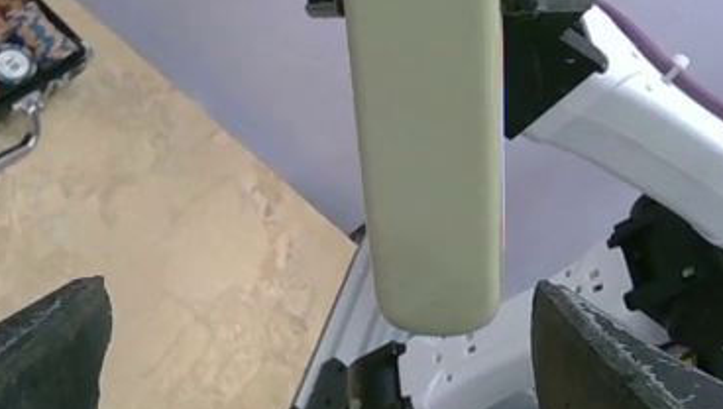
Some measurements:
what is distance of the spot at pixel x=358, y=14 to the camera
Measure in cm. 15.0 centimetres.
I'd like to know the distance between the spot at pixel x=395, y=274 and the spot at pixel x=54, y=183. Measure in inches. 23.9 inches.
